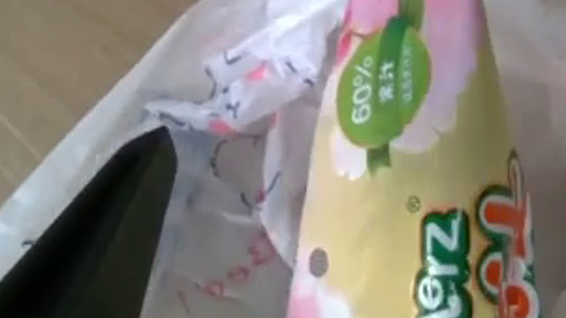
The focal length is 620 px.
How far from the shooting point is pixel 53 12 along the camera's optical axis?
0.416 m

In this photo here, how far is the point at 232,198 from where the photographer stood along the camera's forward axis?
0.300 metres

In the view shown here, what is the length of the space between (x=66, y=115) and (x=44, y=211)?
0.349ft

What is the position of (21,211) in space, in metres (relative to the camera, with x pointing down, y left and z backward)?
(0.023, 0.112, -0.285)

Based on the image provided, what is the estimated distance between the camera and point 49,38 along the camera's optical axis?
40.8cm

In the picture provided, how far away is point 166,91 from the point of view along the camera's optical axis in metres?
0.272

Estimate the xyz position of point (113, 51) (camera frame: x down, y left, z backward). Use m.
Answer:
(-0.063, 0.098, -0.384)

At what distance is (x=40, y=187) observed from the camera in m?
0.283

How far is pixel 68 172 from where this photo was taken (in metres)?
0.281

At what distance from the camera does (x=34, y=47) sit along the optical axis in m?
0.408

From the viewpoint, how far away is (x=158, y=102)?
274mm

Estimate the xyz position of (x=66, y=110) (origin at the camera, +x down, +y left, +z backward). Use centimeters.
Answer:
(-2.8, 12.3, -37.9)

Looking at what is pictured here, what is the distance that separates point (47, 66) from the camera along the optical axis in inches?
15.65
